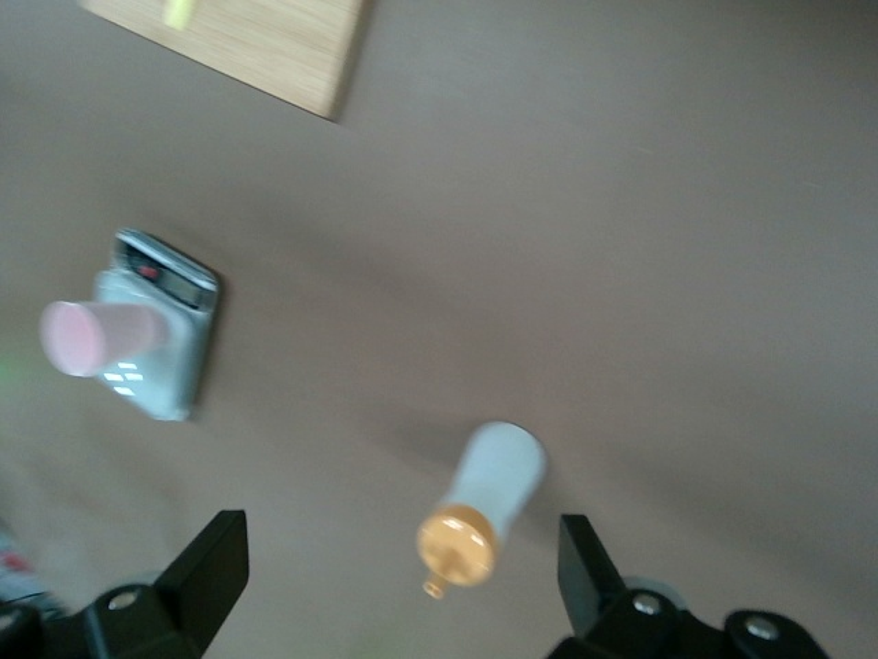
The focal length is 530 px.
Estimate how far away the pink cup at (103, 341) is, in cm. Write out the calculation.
Real size ≈ 6.7 cm
Endpoints: (103, 302), (103, 367)
Size in the image = 367 − 302 = 65 px
Distance from the camera = focal length × real size ÷ size in the image = 530 × 6.7 ÷ 65 = 54.6 cm
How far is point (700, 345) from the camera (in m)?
0.42
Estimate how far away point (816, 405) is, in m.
0.40
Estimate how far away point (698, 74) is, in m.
0.39
